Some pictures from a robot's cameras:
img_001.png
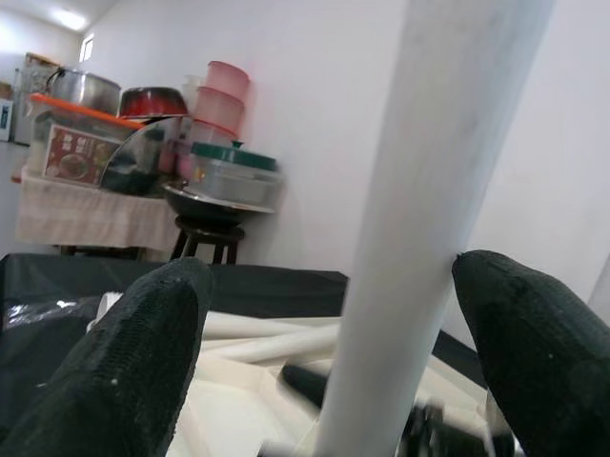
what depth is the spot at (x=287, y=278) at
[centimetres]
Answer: 84.8
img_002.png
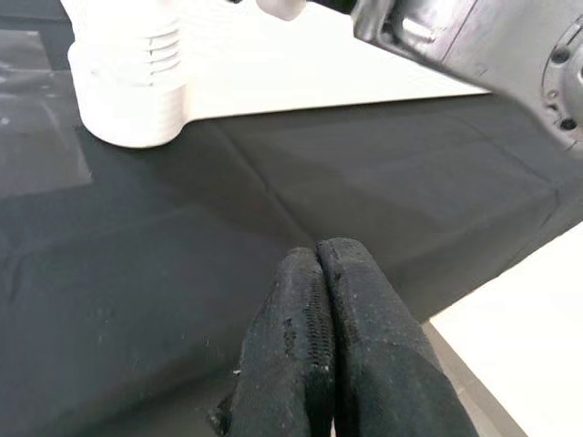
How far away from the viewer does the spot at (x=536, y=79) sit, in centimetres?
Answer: 12.9
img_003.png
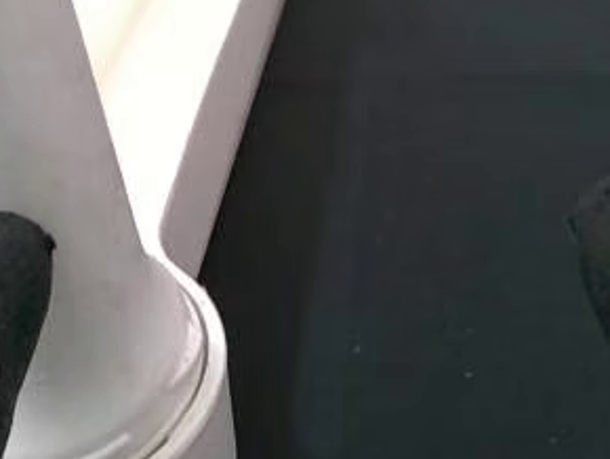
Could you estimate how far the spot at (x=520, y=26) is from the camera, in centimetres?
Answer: 28.0
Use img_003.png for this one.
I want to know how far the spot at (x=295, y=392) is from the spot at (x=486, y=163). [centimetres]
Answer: 8.7
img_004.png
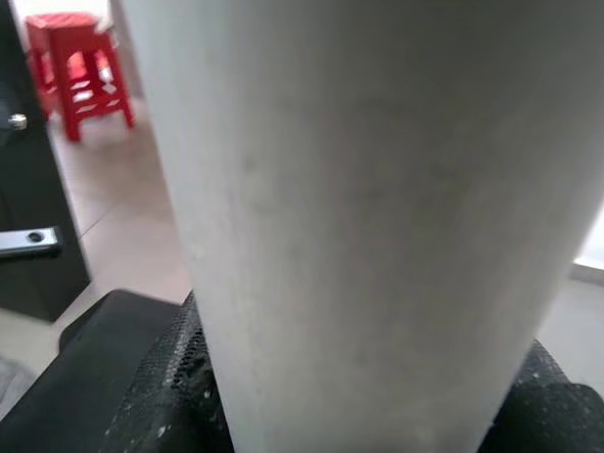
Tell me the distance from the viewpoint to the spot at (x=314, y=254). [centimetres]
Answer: 4.9
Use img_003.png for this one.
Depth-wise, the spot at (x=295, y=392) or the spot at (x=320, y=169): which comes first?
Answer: spot at (x=295, y=392)
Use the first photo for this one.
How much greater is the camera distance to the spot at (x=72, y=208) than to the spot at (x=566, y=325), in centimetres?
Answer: 98.7
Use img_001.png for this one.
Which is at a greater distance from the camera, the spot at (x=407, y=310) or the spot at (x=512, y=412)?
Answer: spot at (x=407, y=310)
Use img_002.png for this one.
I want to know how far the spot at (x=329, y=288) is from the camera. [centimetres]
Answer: 7.1
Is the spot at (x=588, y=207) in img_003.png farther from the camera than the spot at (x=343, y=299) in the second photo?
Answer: Yes
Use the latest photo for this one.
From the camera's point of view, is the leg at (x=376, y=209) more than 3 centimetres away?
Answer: Yes
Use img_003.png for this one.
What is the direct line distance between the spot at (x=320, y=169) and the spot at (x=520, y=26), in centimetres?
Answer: 9.1
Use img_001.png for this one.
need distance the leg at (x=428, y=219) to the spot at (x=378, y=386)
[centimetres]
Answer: 4.8
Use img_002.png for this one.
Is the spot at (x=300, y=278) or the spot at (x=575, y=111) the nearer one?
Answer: spot at (x=300, y=278)
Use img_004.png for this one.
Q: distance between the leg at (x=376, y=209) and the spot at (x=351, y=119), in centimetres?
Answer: 1.0
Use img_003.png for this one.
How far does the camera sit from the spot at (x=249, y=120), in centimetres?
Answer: 26.0
